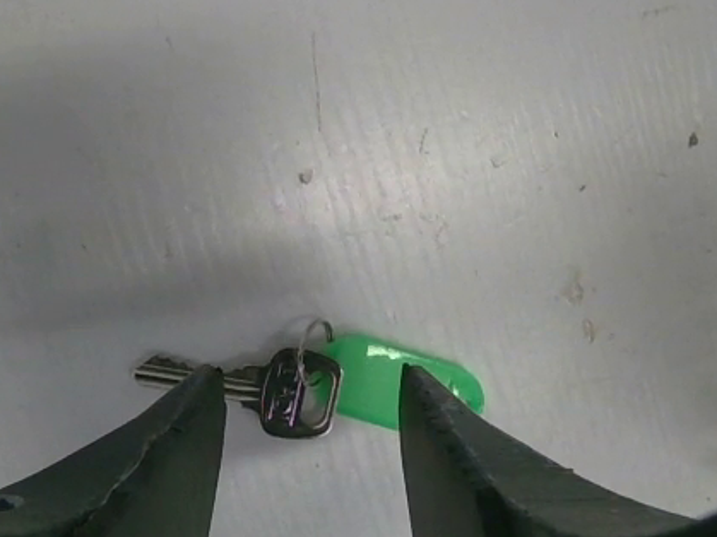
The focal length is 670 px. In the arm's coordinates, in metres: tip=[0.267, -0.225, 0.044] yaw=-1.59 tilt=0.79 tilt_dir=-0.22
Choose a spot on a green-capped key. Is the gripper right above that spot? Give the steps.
Green-capped key: at (372, 363)
Spot straight below the gripper: (296, 357)
Gap right in the image ≈ 0.020 m
Gap up in the image ≈ -0.003 m
Image right, in the arm's axes = (cos(yaw), sin(yaw)) = (cos(-1.59), sin(-1.59)) = (-0.019, -1.000)
Image up, in the arm's axes = (-sin(yaw), cos(yaw)) = (1.000, -0.019)
Move = gap right × image right + gap up × image up = 0.020 × (-0.019, -1.000) + (-0.003) × (1.000, -0.019) = (-0.003, -0.020) m
Goal = tip + move = (0.267, -0.225) + (-0.003, -0.020) = (0.264, -0.245) m
Distance to move = √((-0.003)² + (-0.020)²) = 0.02022 m
Lined up (within 0.02 m)? 0.02022 ≥ 0.02, so no
